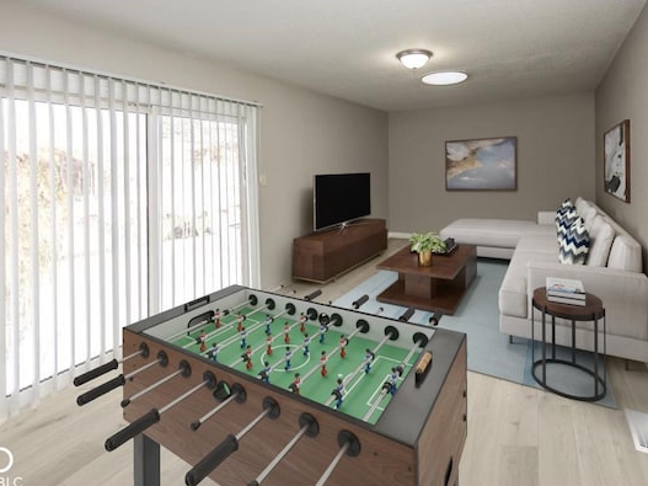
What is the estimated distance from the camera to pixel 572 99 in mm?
5774

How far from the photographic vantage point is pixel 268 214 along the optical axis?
4.27 meters

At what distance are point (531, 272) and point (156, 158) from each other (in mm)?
2890

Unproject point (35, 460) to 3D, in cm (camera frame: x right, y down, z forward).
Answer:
(-134, 101, 182)

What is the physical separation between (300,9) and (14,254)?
7.44ft

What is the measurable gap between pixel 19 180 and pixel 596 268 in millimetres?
3591

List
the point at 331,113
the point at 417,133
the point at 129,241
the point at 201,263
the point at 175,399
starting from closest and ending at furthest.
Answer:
the point at 175,399
the point at 129,241
the point at 201,263
the point at 331,113
the point at 417,133

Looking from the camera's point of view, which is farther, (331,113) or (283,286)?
(331,113)

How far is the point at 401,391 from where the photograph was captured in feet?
3.30

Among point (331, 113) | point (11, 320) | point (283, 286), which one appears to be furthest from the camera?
point (331, 113)

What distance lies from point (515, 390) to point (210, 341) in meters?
1.86

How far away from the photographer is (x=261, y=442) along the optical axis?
1037 mm

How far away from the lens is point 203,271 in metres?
3.50

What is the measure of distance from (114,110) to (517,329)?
3.23m

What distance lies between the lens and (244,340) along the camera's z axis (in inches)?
59.8

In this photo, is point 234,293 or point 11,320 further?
point 11,320

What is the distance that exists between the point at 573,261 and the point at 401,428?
282 cm

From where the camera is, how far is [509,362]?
2703mm

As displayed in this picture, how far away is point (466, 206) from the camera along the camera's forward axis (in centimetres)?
675

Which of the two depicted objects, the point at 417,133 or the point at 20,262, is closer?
the point at 20,262

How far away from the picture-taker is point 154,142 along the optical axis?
121 inches

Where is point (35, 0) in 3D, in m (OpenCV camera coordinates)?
(-1.65, -1.39, 2.25)

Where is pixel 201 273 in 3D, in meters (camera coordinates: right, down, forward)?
(-1.08, 0.27, 3.48)
